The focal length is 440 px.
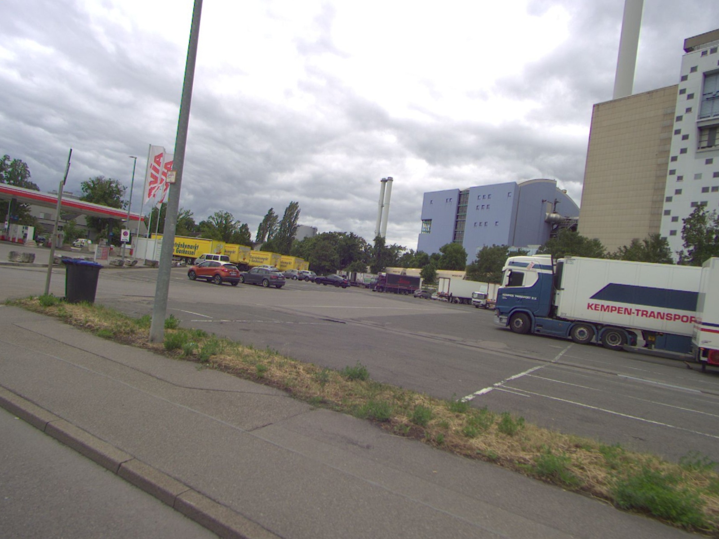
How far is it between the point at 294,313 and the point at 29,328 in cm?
1190

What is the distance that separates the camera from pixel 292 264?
76.2 m

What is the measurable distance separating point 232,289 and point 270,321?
15962 mm

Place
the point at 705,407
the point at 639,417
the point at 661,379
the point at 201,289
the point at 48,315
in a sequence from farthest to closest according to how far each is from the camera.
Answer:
the point at 201,289
the point at 661,379
the point at 705,407
the point at 48,315
the point at 639,417

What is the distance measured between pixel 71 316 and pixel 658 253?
8098cm

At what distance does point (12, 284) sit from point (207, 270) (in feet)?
57.7

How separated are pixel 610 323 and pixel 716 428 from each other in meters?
14.5

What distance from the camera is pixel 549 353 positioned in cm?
1659

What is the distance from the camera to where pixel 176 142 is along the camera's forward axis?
277 inches

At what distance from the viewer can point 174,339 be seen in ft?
21.4

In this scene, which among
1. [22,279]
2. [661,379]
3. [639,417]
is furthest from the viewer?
[22,279]

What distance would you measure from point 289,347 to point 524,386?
15.0ft

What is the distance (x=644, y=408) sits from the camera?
7.99 metres

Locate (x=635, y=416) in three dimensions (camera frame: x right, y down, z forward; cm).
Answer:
(444, 228, 718)

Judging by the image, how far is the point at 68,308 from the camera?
9.07 meters

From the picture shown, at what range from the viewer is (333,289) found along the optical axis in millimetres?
45443

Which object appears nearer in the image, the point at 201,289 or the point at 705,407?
the point at 705,407

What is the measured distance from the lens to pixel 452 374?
8.52 m

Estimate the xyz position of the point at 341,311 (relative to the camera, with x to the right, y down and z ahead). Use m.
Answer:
(-0.92, 2.07, 22.29)

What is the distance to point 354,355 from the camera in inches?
356

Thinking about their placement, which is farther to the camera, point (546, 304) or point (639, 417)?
point (546, 304)

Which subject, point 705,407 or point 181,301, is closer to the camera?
point 705,407

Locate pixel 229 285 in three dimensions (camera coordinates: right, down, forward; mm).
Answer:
(-9059, 1124, 30645)
